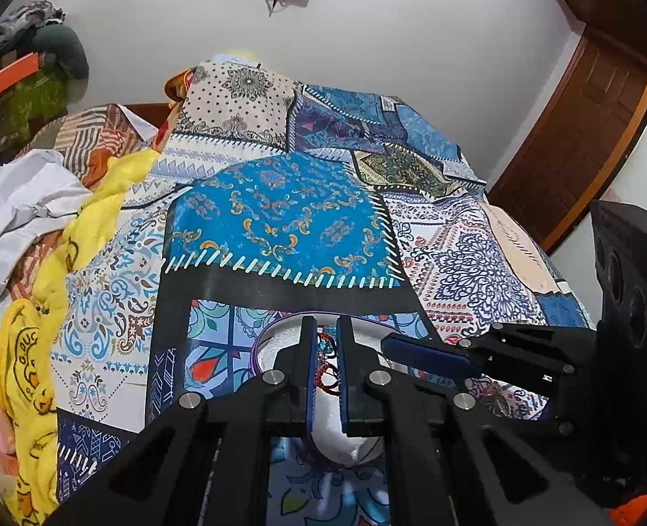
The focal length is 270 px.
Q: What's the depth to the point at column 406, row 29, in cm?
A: Estimated at 99 cm.
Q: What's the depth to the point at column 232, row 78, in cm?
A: Roughly 43 cm from the viewpoint.
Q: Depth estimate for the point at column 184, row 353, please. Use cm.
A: I'd estimate 15 cm.
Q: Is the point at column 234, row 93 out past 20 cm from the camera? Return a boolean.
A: true
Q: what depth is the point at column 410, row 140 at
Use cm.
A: The point at column 410, row 140 sits about 66 cm away.
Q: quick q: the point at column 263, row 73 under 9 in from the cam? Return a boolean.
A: false
